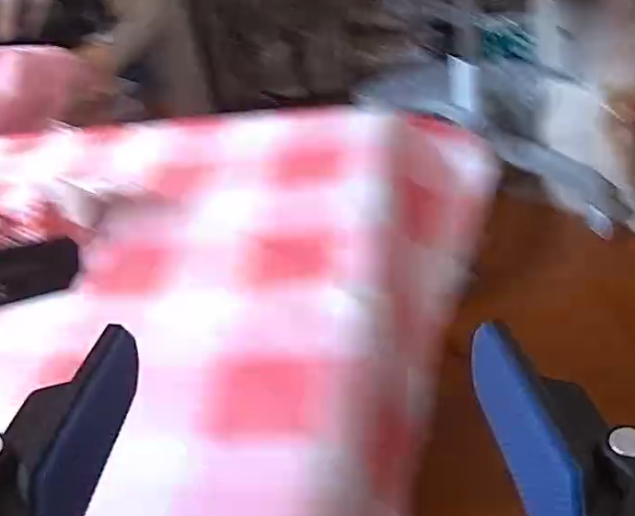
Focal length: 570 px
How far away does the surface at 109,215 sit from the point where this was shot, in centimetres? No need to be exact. Somewhere near 44 centimetres.
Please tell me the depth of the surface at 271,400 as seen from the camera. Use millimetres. 276 millimetres from the camera.
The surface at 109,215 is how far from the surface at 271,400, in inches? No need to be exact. It's about 10 inches.
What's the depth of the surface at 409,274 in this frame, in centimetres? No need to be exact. The depth is 39 centimetres.
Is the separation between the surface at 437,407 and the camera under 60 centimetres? no
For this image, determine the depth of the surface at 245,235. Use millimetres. The depth is 389 millimetres.
